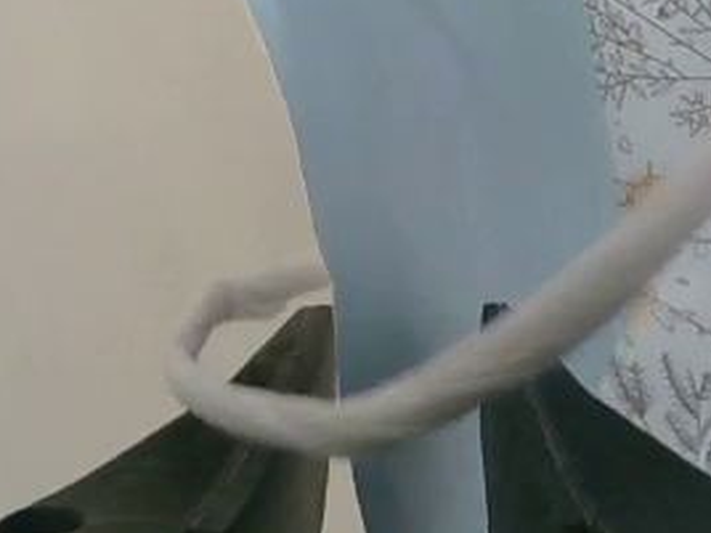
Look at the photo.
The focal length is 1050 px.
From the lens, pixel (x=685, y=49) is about 35.4 cm away.
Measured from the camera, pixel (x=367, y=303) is 13.5 cm away.
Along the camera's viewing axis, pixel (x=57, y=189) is 23.6 cm out.
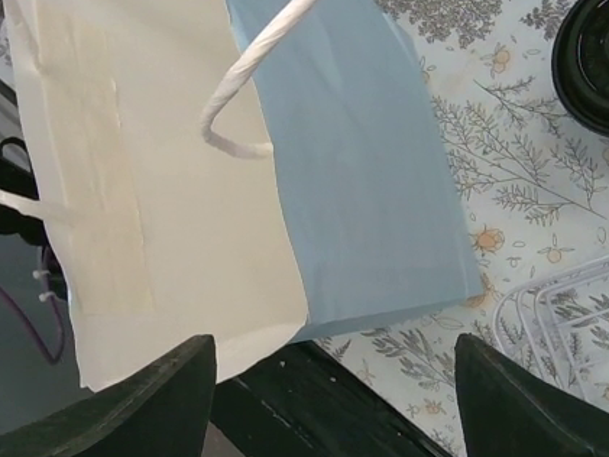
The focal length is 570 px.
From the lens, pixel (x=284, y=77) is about 21.5 cm away.
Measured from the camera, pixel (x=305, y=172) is 20.6 cm away.
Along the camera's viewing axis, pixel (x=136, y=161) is 29.9 cm out.
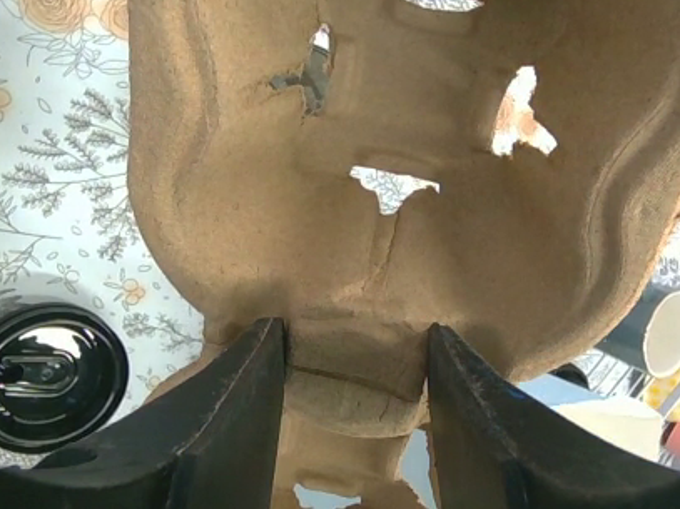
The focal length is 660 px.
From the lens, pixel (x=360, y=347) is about 14.4 cm away.
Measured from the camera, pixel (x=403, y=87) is 15.7 cm away.
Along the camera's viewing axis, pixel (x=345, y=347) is 14.4 cm out.
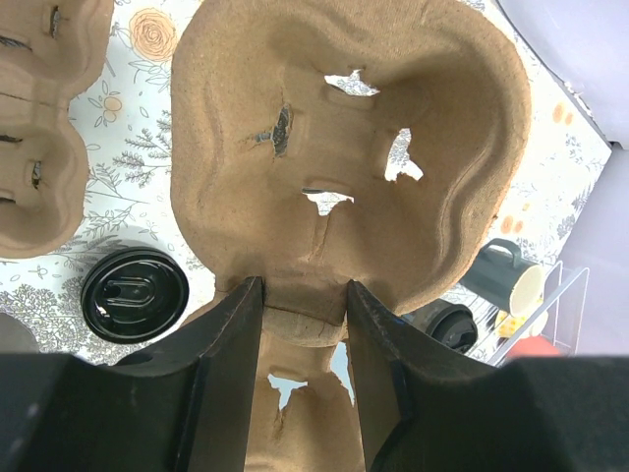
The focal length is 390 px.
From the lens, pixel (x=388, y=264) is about 14.6 cm away.
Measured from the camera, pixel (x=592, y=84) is 62.1 cm away.
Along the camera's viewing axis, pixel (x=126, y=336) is 34.8 cm out.
